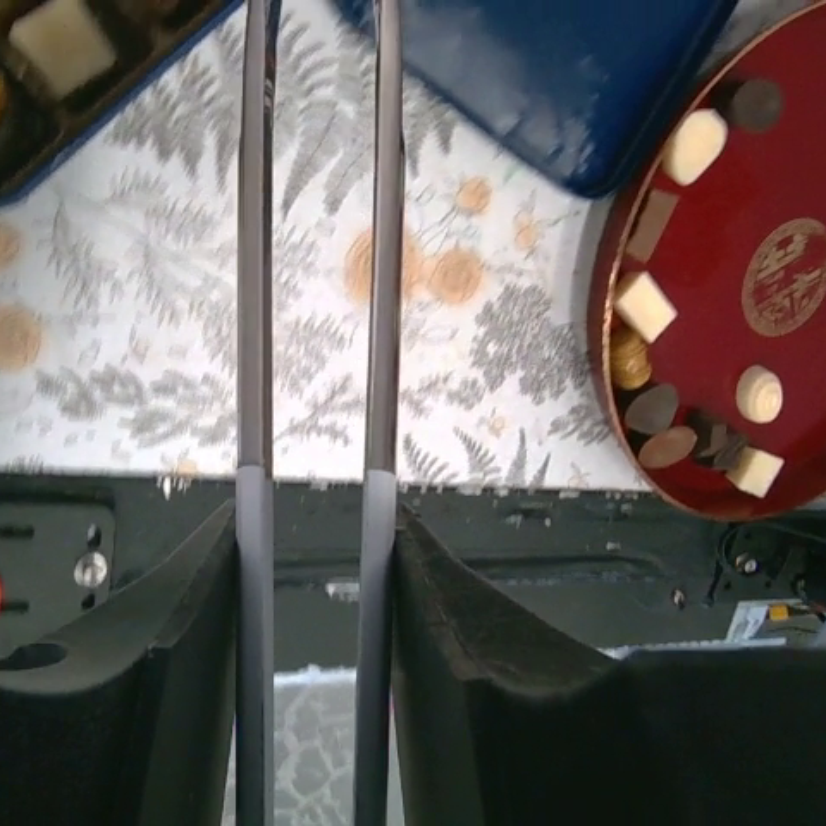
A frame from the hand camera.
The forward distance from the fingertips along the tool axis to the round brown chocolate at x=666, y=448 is 18.6 centimetres.
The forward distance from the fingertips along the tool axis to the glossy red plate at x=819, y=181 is 29.6 centimetres.
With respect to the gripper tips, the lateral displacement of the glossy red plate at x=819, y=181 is 28.5 centimetres right.
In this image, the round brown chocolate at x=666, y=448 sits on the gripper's right.
